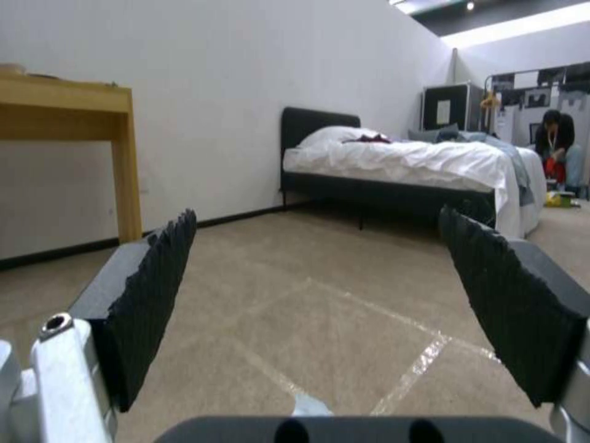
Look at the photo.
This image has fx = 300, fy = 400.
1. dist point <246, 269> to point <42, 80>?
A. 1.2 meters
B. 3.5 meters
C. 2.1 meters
A
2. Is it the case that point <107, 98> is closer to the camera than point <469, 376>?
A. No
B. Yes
A
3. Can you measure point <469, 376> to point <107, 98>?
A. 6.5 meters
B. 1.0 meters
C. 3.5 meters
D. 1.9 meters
D
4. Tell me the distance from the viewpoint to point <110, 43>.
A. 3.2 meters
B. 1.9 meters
B
